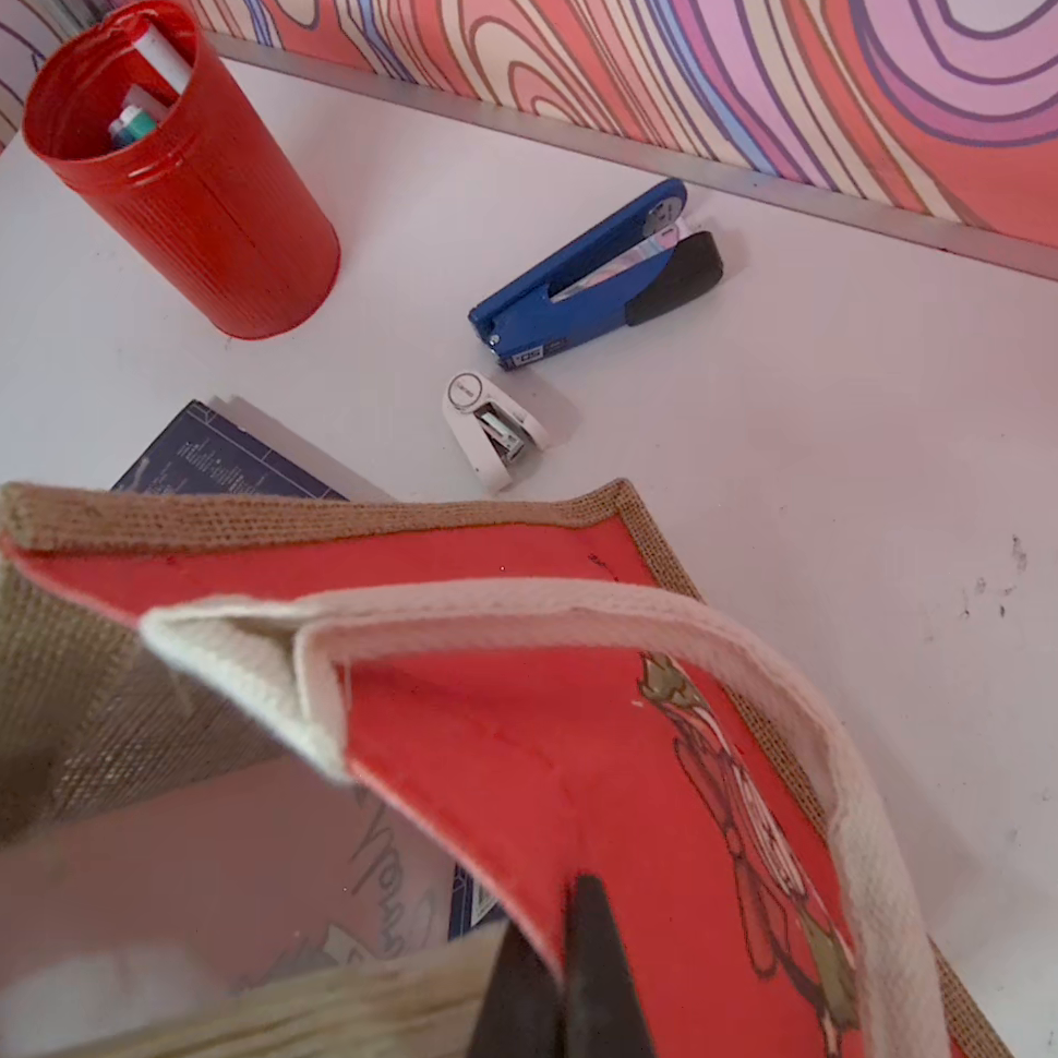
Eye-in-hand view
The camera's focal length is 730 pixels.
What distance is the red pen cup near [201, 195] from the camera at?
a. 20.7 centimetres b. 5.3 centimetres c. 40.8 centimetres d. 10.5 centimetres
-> c
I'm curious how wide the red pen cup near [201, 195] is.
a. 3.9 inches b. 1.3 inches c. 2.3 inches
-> a
